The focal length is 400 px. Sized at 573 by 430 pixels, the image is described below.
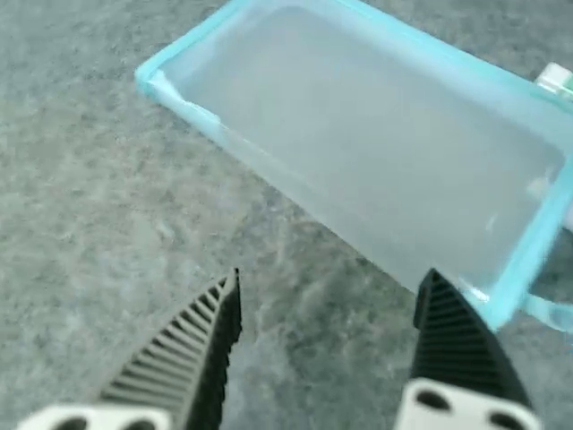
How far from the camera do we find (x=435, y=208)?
20.4 cm

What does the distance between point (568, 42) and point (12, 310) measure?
1.126 ft

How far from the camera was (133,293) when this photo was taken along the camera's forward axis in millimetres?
196

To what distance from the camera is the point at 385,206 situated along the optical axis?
0.675 feet

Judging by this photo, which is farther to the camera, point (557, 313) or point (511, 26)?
point (511, 26)

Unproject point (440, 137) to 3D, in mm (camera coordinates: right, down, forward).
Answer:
(85, -43, 221)

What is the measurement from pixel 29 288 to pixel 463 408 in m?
0.204

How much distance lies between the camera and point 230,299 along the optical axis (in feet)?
0.376

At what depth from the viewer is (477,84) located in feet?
0.767

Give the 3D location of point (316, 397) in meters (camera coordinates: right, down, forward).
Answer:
(0.013, 0.077, 0.173)

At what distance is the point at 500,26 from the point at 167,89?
0.211m

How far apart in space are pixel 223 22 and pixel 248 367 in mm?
214

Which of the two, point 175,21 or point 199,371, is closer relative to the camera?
point 199,371

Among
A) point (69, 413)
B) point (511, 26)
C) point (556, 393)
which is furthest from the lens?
point (511, 26)

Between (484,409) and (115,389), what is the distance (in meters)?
0.070

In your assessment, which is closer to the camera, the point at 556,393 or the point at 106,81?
the point at 556,393

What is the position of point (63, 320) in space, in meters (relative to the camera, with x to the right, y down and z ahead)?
(-0.106, 0.049, 0.193)

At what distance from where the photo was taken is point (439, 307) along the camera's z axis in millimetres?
106

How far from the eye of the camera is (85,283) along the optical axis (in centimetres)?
20.0

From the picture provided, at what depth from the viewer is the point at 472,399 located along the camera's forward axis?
7.5 cm

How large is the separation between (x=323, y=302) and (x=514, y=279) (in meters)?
0.083

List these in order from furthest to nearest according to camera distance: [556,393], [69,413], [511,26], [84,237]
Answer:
1. [511,26]
2. [84,237]
3. [556,393]
4. [69,413]

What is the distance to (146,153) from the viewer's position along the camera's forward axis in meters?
0.231
